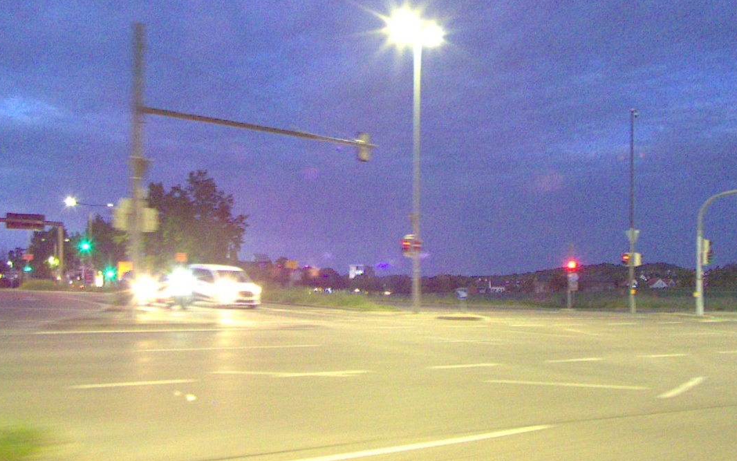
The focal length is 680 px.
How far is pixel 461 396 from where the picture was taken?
867cm

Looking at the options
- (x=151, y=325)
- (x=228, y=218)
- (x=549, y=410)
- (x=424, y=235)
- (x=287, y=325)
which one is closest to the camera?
(x=549, y=410)

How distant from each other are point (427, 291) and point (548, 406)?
3991 centimetres

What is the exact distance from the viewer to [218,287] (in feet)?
93.1

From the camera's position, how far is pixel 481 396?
881 centimetres

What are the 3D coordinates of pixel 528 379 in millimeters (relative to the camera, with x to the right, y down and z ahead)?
(2341, 2154, 10465)

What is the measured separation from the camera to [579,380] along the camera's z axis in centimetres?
1064

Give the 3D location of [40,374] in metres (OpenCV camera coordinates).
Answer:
(-4.52, 1.90, 8.80)

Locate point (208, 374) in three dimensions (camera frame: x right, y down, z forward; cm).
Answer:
(-229, 198, 942)

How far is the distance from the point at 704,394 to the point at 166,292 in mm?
21738

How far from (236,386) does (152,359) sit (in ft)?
10.1

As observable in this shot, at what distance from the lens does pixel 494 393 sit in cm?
906

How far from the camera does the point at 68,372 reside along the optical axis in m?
9.02

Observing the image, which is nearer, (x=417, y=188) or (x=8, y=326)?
(x=8, y=326)

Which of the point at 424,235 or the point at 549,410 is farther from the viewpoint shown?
the point at 424,235

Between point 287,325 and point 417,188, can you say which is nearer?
point 287,325

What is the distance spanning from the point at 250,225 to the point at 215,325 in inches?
1882

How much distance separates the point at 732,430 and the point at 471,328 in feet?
43.3

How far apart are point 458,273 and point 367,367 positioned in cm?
1581

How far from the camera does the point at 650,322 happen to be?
27.0m

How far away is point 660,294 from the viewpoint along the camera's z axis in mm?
48585

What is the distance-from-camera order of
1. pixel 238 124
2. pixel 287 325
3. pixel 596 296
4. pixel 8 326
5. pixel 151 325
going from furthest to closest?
pixel 596 296
pixel 238 124
pixel 287 325
pixel 151 325
pixel 8 326

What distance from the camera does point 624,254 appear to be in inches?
1402
